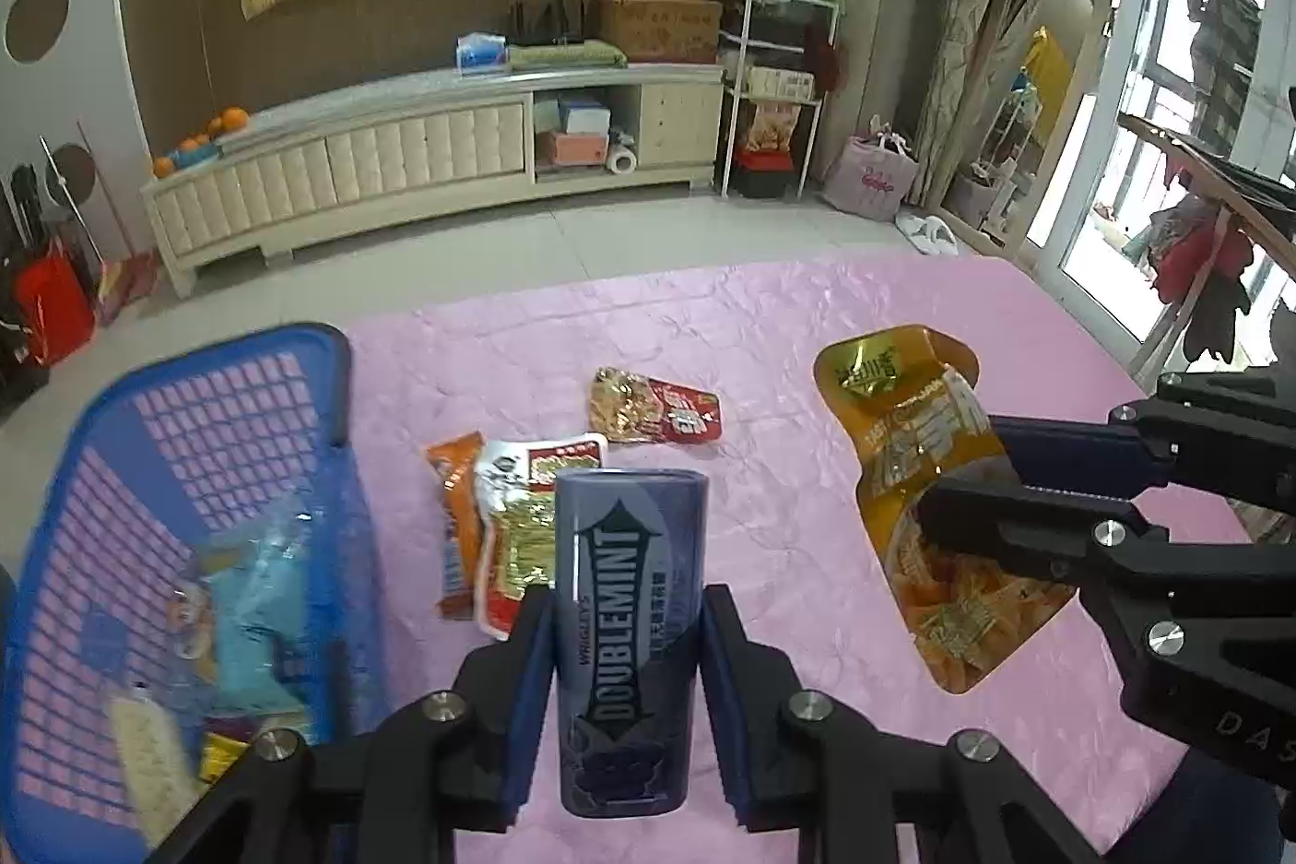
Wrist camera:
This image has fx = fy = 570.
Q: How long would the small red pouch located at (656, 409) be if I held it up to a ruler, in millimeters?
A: close to 90 millimeters
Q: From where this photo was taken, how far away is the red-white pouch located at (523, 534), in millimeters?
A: Close to 302 millimeters.
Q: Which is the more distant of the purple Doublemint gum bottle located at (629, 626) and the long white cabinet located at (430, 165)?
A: That would be the long white cabinet.
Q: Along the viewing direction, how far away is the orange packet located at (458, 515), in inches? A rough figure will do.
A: Estimated at 12 inches.
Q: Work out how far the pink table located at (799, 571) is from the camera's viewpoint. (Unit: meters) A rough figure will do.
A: Roughly 0.31 meters.
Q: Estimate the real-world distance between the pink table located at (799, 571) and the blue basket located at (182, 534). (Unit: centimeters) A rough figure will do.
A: Estimated: 37 centimeters.
